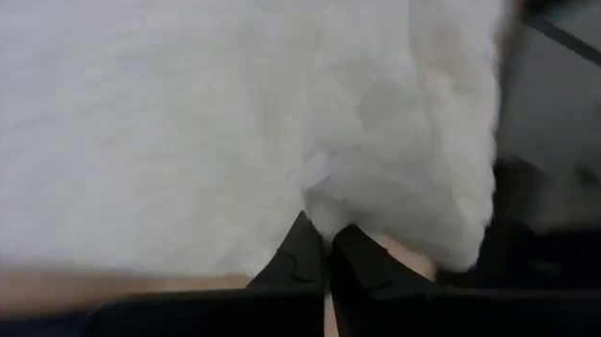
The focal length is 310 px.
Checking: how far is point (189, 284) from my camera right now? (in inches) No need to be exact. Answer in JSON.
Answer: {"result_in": 8}
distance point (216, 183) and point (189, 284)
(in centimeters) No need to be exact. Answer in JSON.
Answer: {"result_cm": 7}
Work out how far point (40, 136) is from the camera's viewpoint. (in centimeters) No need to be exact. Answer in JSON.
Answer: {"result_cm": 20}
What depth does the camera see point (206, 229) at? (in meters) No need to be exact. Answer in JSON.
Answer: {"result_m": 0.21}
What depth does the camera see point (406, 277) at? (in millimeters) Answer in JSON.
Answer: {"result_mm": 62}
